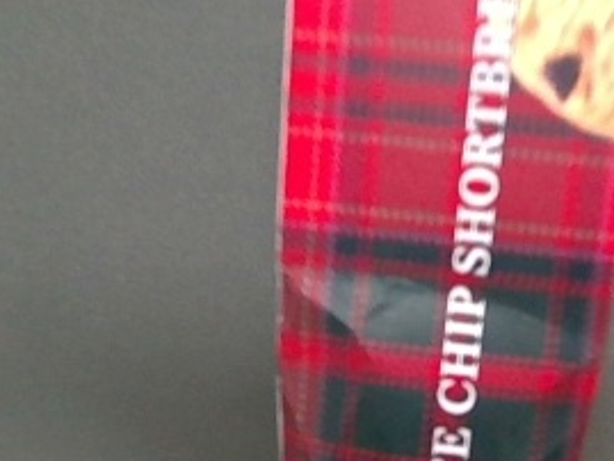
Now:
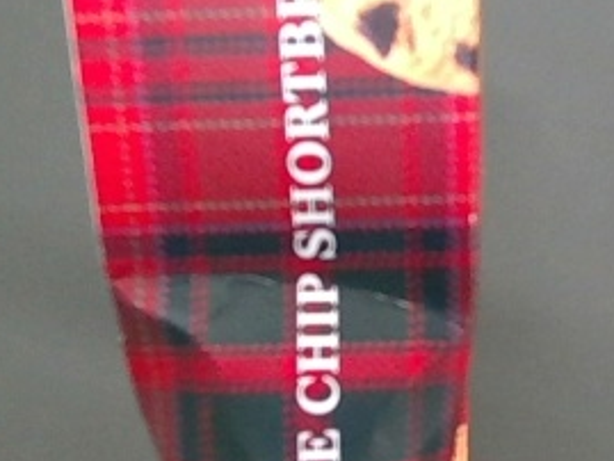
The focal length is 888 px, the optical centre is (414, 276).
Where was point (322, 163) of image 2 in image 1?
moved
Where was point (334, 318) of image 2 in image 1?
moved
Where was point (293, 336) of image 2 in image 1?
moved
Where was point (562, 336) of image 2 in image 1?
out of view
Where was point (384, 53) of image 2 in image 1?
moved
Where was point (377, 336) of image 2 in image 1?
moved
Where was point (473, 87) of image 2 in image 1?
moved
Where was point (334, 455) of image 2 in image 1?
moved
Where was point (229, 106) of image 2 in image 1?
moved
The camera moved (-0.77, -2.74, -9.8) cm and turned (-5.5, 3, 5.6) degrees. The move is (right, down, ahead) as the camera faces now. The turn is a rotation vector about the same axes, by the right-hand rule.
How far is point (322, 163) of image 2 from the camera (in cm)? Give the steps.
In image 1: it moved, so can't triangulate
Estimated depth ≈ 8.8 cm
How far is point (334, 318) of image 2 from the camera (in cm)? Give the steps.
In image 1: it moved, so can't triangulate
Estimated depth ≈ 9.0 cm
